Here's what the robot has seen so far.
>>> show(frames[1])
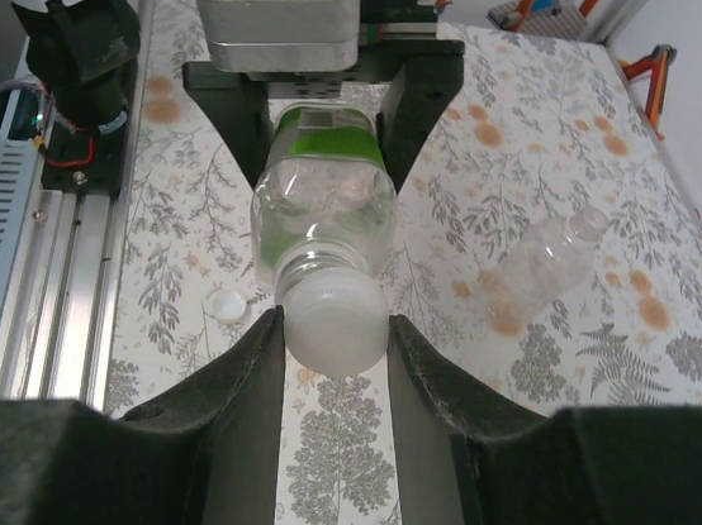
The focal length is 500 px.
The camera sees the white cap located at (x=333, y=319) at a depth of 5.8 in.
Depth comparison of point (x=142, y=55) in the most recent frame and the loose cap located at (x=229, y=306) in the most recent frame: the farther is point (x=142, y=55) in the most recent frame.
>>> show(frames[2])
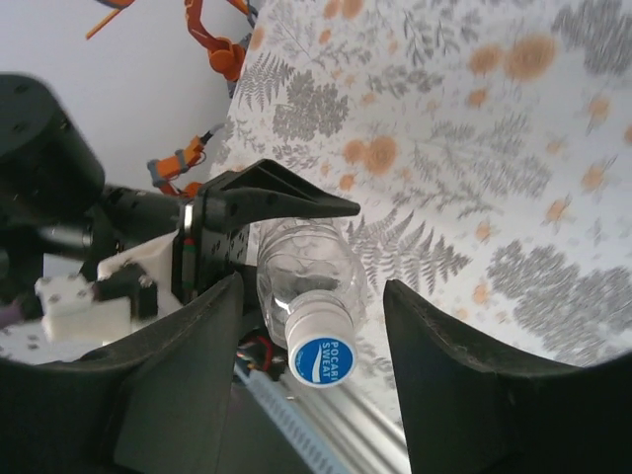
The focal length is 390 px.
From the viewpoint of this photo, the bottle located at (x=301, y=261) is 8.1 in away.
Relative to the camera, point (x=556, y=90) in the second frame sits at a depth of 13.1 in.
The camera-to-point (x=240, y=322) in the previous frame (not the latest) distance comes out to 17.9 in.
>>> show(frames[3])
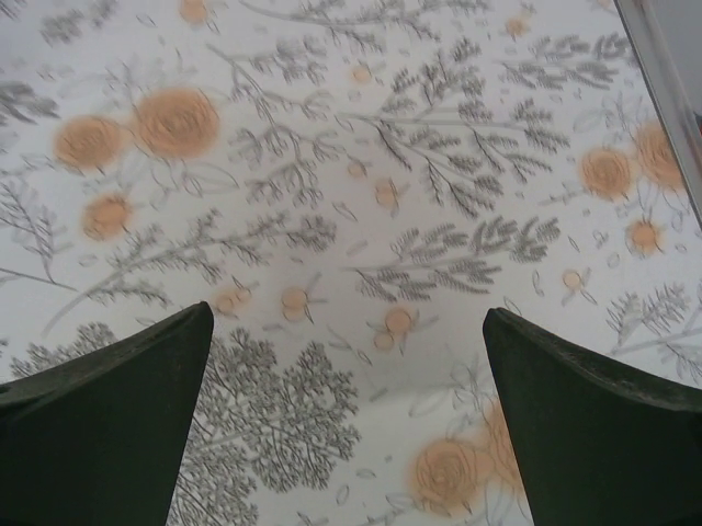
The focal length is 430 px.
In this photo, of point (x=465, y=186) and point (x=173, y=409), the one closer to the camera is point (x=173, y=409).
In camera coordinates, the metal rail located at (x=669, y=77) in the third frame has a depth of 10.2 in.
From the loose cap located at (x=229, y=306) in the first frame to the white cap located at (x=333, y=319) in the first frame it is 13.0 in.
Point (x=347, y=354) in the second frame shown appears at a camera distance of 6.4 in.
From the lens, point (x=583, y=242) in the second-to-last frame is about 12.1 in away.
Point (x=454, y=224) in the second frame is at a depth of 15.1 in.
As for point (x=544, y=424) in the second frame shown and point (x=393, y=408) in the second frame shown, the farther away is point (x=393, y=408) in the second frame shown.
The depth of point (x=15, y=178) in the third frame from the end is 18.6 in.
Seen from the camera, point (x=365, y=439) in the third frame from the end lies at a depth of 17.0 in.
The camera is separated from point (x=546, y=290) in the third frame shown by 8.2 in.
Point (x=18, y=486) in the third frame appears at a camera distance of 2.6 in.
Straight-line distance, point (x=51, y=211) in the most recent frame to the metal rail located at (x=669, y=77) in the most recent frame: 13.6 in.
